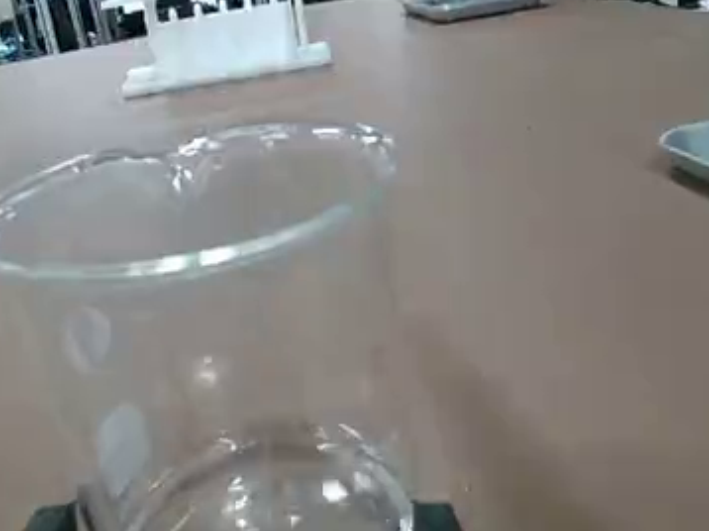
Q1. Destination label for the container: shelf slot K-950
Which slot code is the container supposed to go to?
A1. The container should go to slot K-950.

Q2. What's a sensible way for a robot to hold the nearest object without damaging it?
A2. Grip it gently and evenly around its sides, since it looks like glass and could crack if squeezed or knocked.

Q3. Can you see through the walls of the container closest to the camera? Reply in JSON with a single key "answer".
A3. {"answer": "yes"}

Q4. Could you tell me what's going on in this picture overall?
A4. A clear glass beaker with a pouring spout is seen up close above a plain brownish tabletop, with dark gripper tips near its base. Farther back stands a white rack-like object, and parts of shallow, light-colored trays are visible near the edges of the view.

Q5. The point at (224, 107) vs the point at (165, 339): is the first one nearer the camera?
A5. no

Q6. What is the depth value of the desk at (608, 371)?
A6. Estimated at 9.4 inches.

